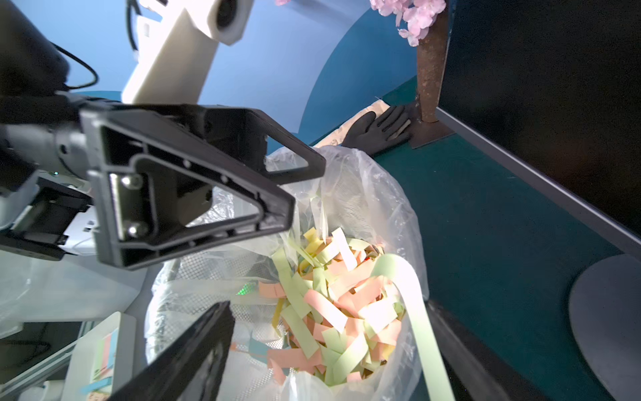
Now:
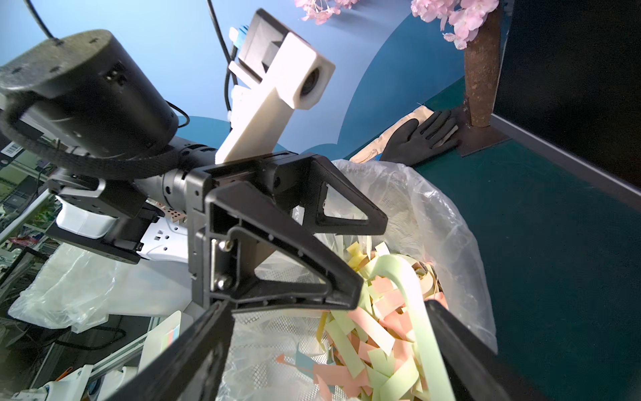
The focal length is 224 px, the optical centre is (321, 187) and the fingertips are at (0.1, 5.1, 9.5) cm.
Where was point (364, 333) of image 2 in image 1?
[319, 315]
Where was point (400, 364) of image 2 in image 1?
[352, 340]
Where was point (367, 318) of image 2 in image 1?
[322, 301]
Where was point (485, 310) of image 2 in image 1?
[421, 276]
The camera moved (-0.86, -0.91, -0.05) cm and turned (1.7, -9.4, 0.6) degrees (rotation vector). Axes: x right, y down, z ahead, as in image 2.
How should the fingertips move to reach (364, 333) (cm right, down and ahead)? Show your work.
Match in image 1: (319, 315)
Lens distortion: small
Corrected for the turn = (319, 315) rotated by (-1.7, 9.4, -0.6) degrees = (358, 326)
Parallax in y = 326 − 333 = -7 px, too small to triangulate
Depth by eye ≈ 31.2 cm
Right of the camera ≈ 6.0 cm
Down from the camera ≈ 18.9 cm
From the fingertips = (right, down, depth) − fingertips = (6.0, 18.9, 31.2) − (0.1, 5.1, 9.5) = (5.9, 13.8, 21.7) cm
Is that point where the fingertips would close? no
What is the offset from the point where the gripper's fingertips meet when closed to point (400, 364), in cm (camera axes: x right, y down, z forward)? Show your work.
Match in image 1: (352, 340)
Lens distortion: small
Corrected for the turn = (352, 340) rotated by (-1.7, 9.4, -0.6) degrees = (394, 356)
Parallax in y = 356 − 364 = -8 px, too small to triangulate
Depth by eye ≈ 27.0 cm
Right of the camera ≈ 9.6 cm
Down from the camera ≈ 19.9 cm
From the fingertips = (right, down, depth) − fingertips = (9.6, 19.9, 27.0) − (0.1, 5.1, 9.5) = (9.5, 14.8, 17.5) cm
Is that point where the fingertips would close? no
